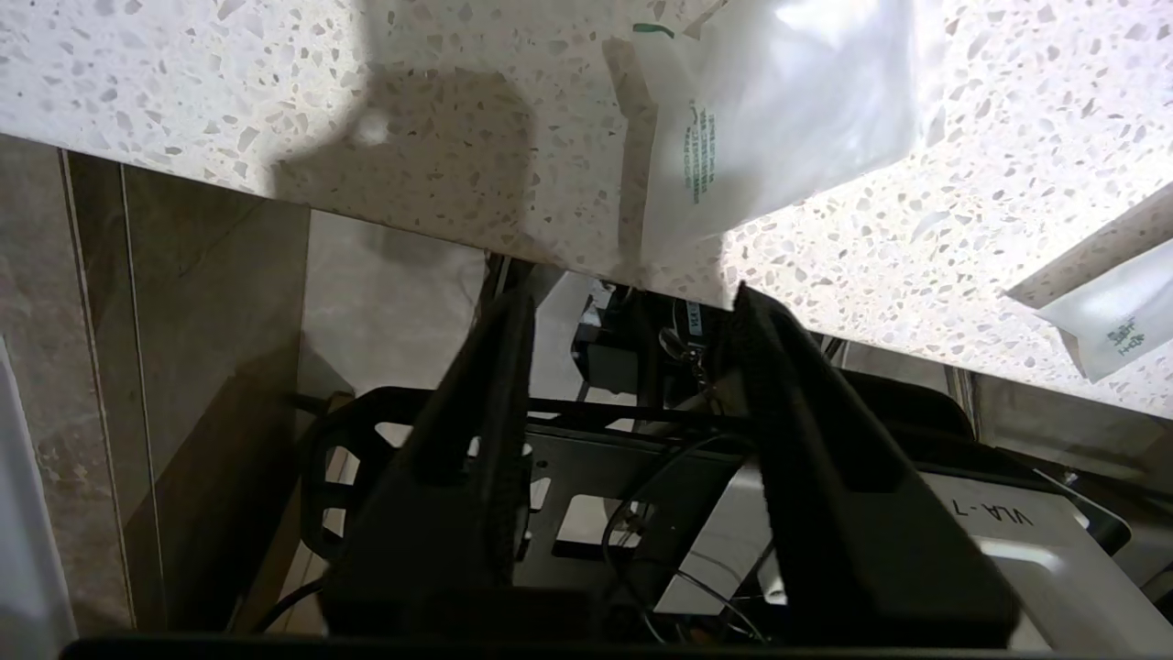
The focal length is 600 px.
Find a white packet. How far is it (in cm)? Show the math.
Position in the image: (788, 99)
Endpoints: (656, 132), (917, 120)
Size in the image = √((917 - 656)² + (132 - 120)²) = 261 px
Real size ≈ 7.3 cm
Depth = focal length × real size / size in the image = 600 × 7.3 / 261 = 16.8 cm
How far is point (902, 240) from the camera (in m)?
0.19
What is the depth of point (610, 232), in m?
0.18
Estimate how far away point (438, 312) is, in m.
1.27
